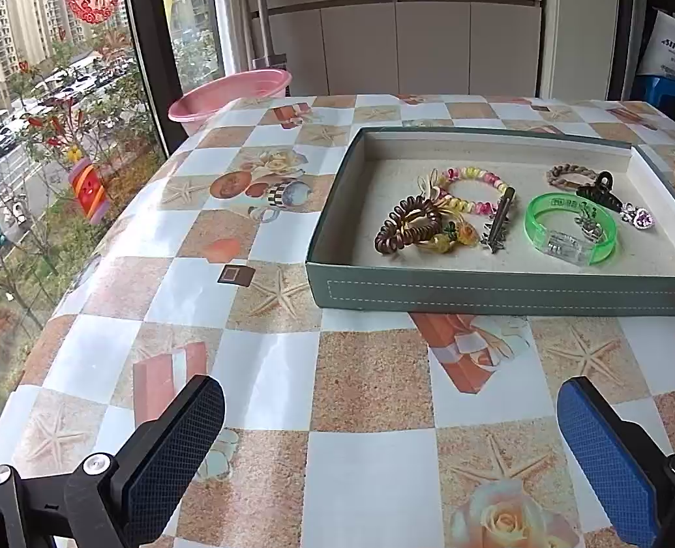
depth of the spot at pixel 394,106 20.4 inches
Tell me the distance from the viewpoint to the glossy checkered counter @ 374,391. 8.2 inches
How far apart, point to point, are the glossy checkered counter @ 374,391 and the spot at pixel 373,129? 10.6 inches
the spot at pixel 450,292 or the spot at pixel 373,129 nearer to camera the spot at pixel 450,292
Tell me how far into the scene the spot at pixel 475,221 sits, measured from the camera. 11.6 inches
